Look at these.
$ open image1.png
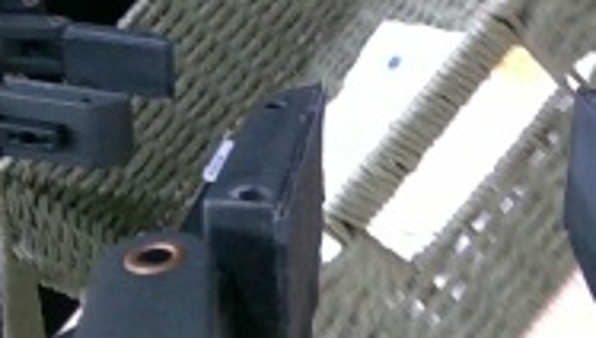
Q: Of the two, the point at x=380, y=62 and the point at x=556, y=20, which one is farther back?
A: The point at x=380, y=62
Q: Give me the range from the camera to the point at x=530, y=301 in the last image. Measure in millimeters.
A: 273 millimeters
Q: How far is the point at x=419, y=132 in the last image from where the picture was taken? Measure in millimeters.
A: 215 millimeters
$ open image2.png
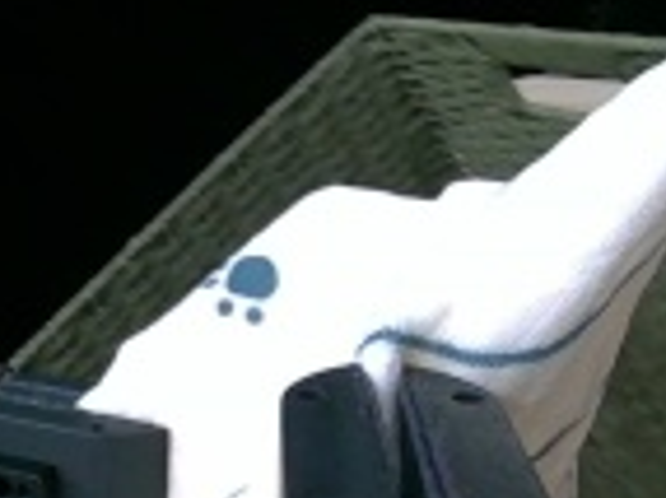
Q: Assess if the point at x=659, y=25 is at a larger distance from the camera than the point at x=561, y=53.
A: Yep
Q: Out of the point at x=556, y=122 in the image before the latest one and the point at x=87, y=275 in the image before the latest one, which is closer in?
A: The point at x=556, y=122 in the image before the latest one
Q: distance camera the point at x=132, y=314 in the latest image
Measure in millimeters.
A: 517 millimeters
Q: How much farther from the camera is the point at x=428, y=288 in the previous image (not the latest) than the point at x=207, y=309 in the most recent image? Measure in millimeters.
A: 68 millimeters
